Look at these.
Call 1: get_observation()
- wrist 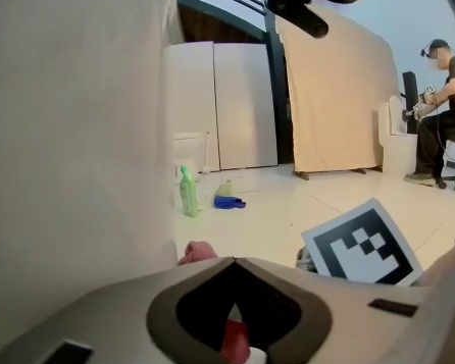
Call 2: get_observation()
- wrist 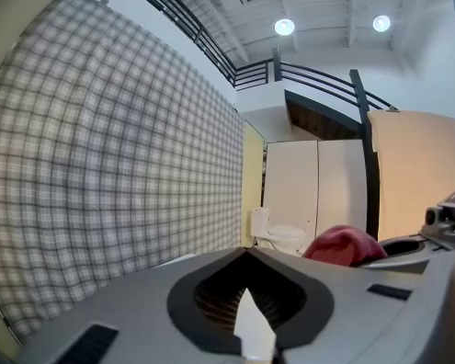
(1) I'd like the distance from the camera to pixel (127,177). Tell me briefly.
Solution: Looks like 0.53m.
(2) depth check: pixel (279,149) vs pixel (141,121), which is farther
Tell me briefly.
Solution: Pixel (279,149) is further away.
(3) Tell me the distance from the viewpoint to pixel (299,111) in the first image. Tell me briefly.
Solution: I'd estimate 1.19m.
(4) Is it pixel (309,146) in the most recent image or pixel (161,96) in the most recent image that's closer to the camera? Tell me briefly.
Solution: I'd say pixel (161,96) in the most recent image.
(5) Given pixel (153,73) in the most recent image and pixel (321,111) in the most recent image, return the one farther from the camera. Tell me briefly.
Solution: I think pixel (321,111) in the most recent image.
